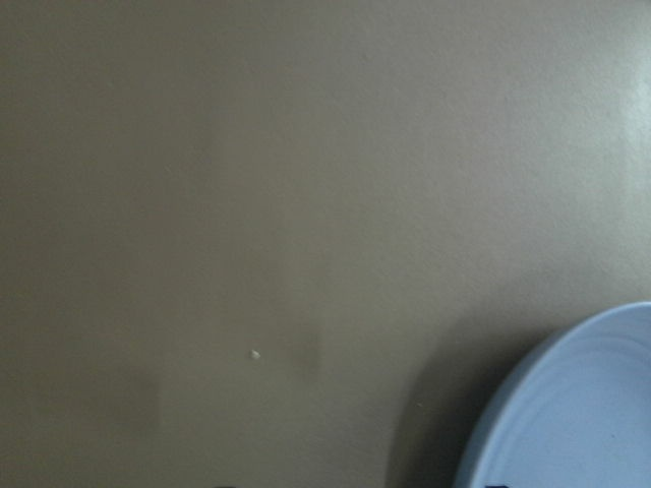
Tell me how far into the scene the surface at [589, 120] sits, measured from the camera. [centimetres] 25.4
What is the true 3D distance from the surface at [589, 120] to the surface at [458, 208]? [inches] 3.9
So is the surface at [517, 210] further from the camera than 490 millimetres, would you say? no
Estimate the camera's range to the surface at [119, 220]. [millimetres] 169
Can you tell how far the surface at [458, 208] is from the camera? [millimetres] 223
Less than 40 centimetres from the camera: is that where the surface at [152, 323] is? yes
